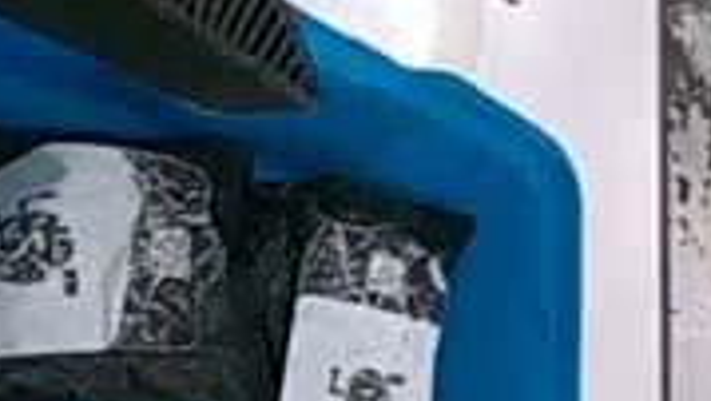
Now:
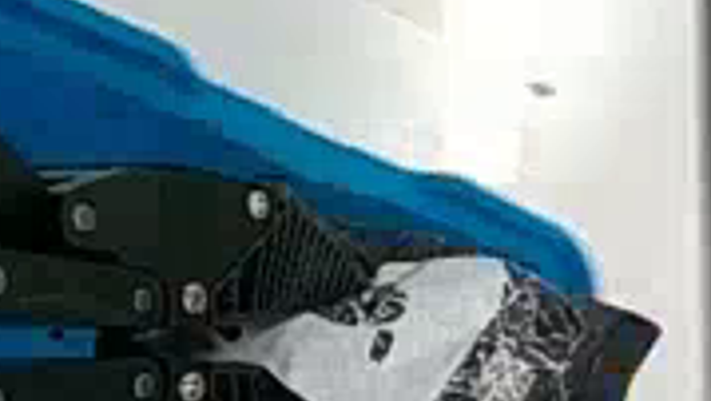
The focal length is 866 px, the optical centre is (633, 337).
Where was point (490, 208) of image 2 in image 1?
[483, 107]
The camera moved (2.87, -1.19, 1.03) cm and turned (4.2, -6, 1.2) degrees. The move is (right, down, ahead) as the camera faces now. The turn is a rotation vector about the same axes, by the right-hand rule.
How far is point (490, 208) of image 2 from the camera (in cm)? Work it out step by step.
In image 1: (483, 107)
Lens distortion: small
With the camera's turn undone = (483, 107) rotated by (-4.2, 6, -1.2) degrees = (573, 178)
Shift in x = 573 − 490 = 83 px
Pixels from centre = 573 − 633 = -60 px
Depth = (focal length × move right − pixels from centre × move ahead) ÷ shift = (866 × 2.87 − (-60) × 1.03) ÷ 83 = (2485.42 − (-61.8)) ÷ 83 = 2547.22 ÷ 83 = 30.7 cm
